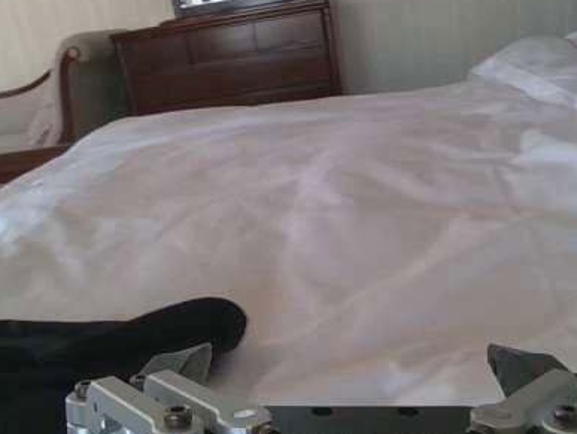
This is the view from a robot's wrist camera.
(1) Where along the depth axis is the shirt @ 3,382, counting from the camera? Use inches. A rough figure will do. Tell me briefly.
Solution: The shirt @ 3,382 is at a depth of 18 inches.
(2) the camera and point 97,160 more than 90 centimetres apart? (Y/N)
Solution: Y
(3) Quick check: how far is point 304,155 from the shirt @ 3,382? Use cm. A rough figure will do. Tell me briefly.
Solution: The 3D distance between point 304,155 and the shirt @ 3,382 comes to 61 centimetres.
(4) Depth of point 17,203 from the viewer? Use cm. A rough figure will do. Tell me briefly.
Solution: The depth of point 17,203 is 103 centimetres.
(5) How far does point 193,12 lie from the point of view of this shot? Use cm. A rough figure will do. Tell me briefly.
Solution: The depth of point 193,12 is 345 centimetres.
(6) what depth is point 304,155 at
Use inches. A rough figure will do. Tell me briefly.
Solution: Point 304,155 is at a depth of 38 inches.
